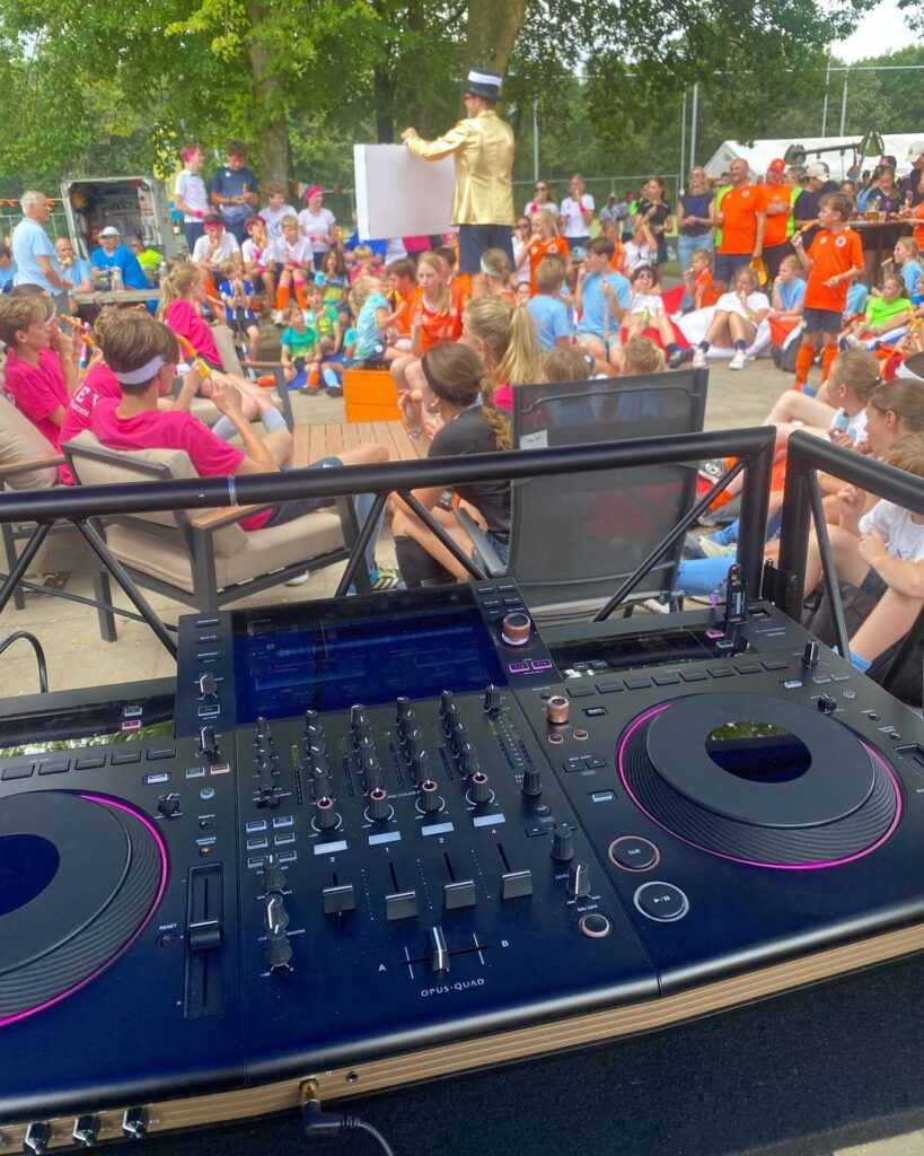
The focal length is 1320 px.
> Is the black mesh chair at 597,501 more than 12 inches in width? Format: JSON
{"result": true}
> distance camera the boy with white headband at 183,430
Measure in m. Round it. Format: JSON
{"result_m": 3.46}
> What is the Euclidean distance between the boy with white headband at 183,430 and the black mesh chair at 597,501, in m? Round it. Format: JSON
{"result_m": 1.11}
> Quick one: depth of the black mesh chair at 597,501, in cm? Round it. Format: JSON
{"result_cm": 319}
